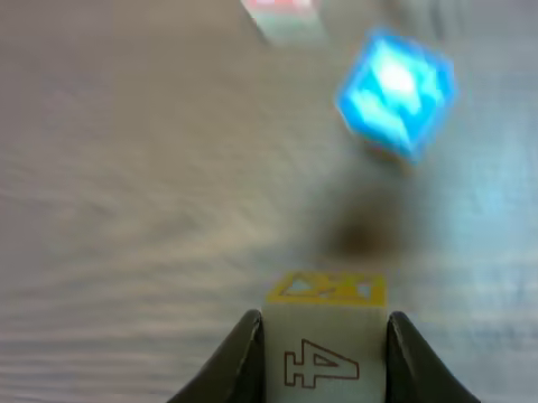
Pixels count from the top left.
Should a person facing the camera turn right to look at the blue block at (396, 86)?
Answer: No
Trimming one side off the image so that the blue block at (396, 86) is cut out, which side goes, the right or left?
Answer: Right
